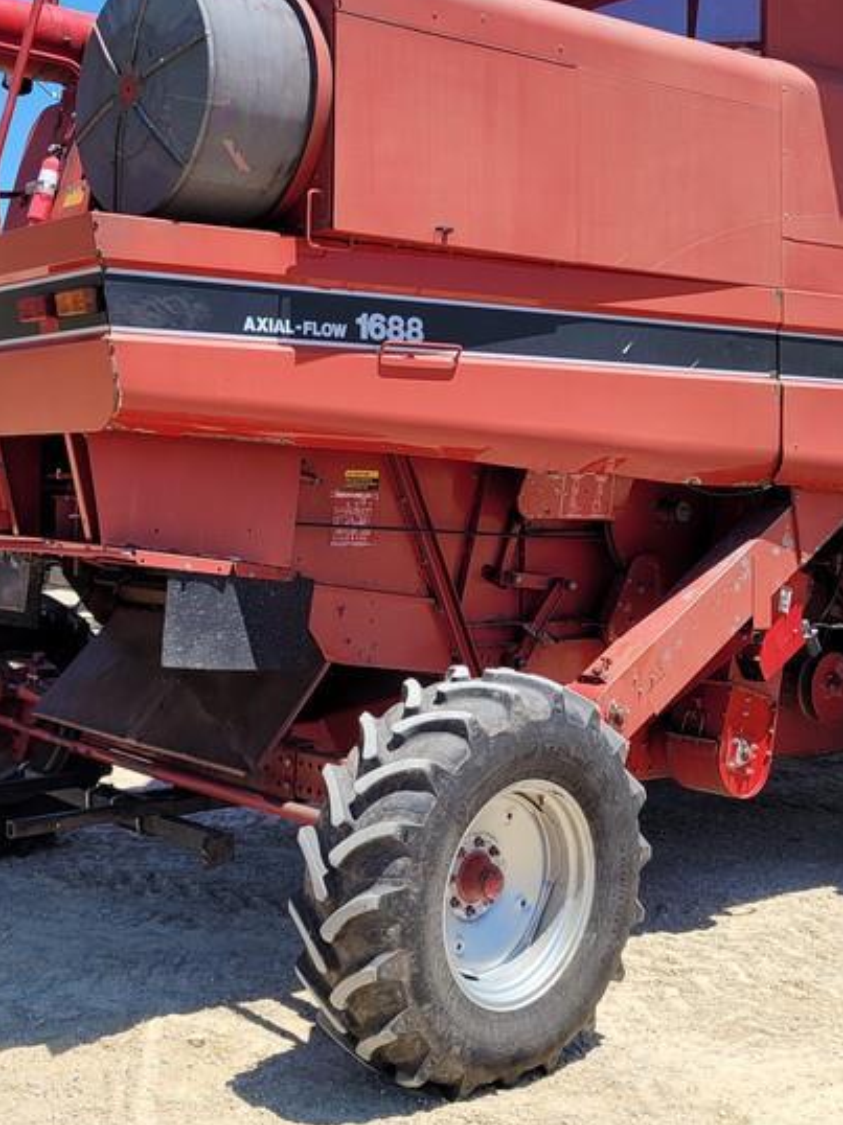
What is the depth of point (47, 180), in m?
5.56
